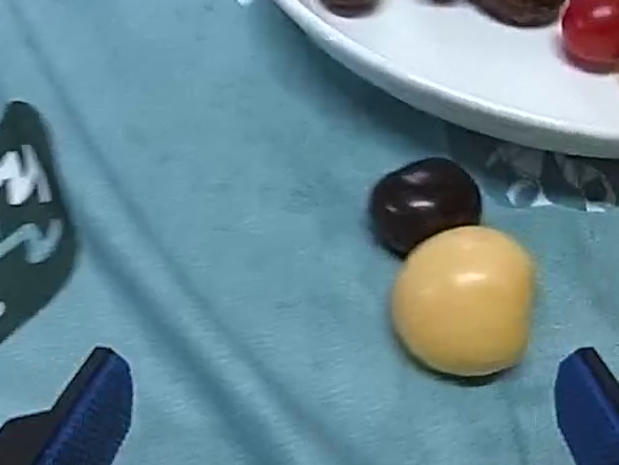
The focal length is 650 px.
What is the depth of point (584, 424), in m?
0.100
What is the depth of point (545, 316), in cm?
17.7
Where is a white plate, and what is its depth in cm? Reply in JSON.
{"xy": [500, 81], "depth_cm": 23.5}
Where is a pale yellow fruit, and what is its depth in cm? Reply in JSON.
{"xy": [466, 284], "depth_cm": 15.1}
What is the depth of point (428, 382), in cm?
16.2
